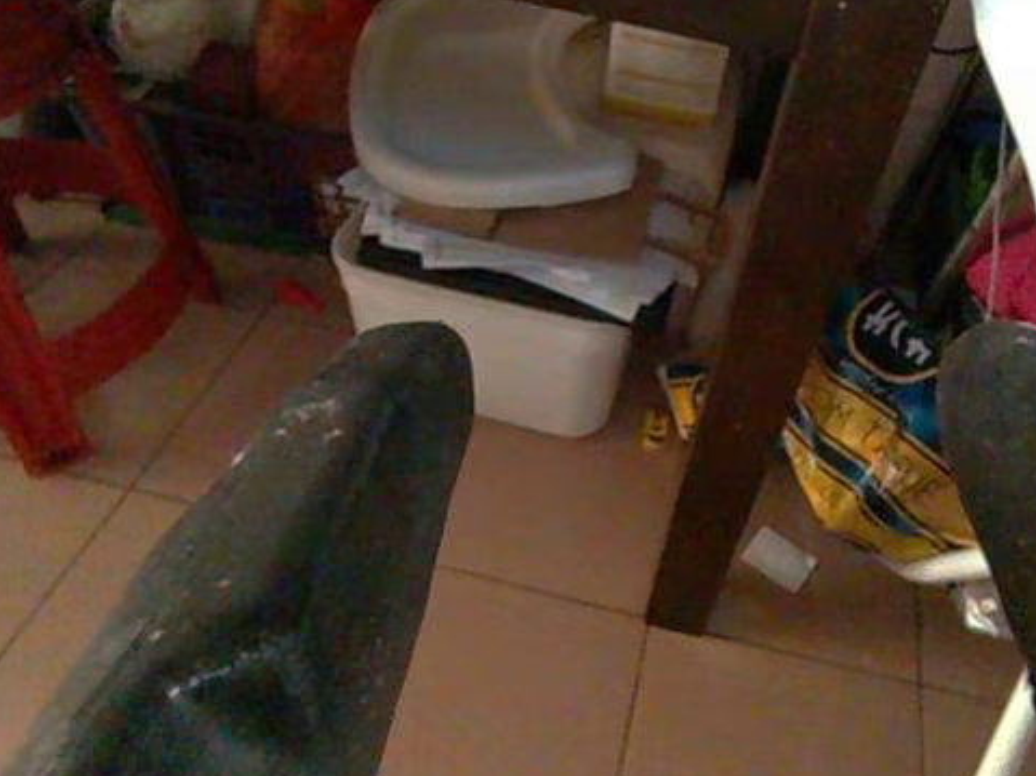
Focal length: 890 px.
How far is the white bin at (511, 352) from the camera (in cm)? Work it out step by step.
Actual size: about 30.3 cm
Edges: (342, 280), (614, 396)
Size in pixels = sqrt((614 - 342)^2 + (396 - 280)^2) = 296 px
Depth = focal length * actual size / size in pixels = 890 * 30.3 / 296 = 91.1 cm
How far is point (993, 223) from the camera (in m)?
0.893
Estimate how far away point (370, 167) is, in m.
0.858
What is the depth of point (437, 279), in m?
0.849
